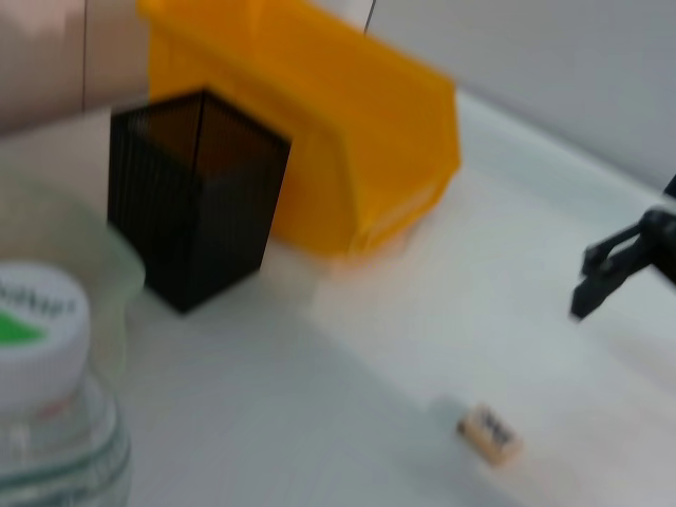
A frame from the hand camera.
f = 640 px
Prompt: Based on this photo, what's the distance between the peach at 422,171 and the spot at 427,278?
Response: No peach in view

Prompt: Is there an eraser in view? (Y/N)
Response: Y

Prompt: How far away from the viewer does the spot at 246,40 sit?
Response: 20.4 in

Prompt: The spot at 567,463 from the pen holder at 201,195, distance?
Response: 10.0 in

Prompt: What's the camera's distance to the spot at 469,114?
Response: 26.0 in

